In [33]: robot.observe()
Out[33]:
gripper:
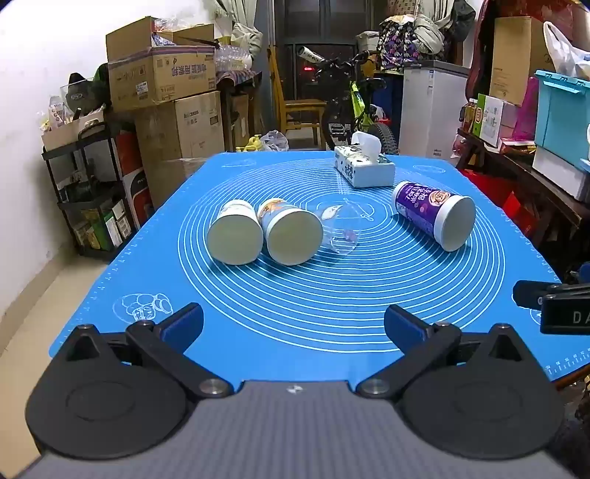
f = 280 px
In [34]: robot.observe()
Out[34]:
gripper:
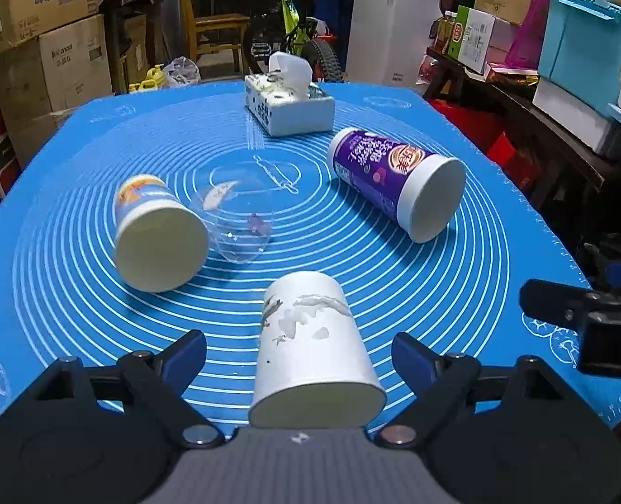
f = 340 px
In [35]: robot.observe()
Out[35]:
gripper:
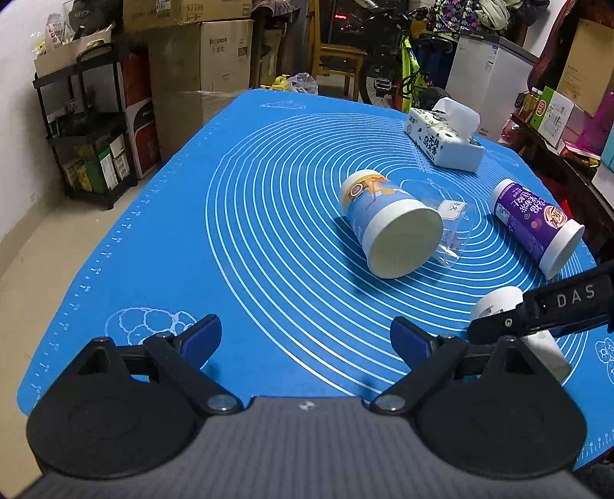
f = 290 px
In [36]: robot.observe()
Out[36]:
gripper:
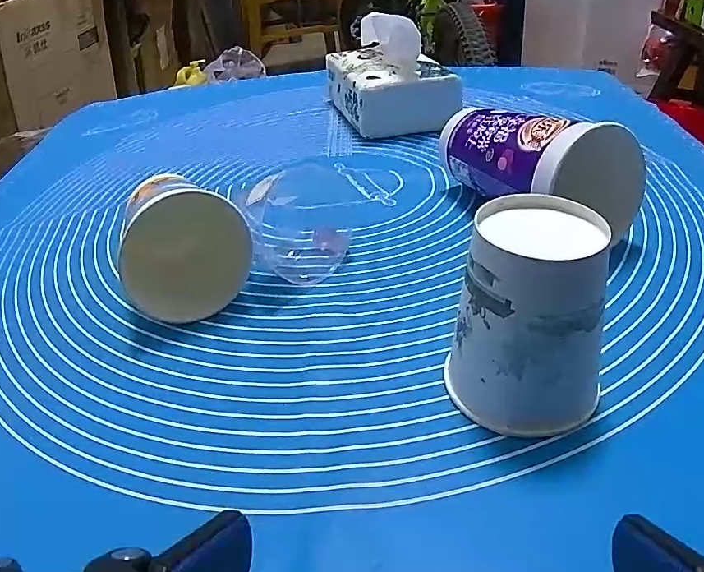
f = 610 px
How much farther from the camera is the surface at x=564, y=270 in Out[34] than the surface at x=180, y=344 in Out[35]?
7.4in
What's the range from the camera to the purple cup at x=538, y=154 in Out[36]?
12.4in
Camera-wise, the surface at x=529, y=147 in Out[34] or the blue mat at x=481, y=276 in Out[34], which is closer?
The blue mat at x=481, y=276 in Out[34]
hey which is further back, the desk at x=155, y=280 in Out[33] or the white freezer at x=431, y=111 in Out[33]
The white freezer
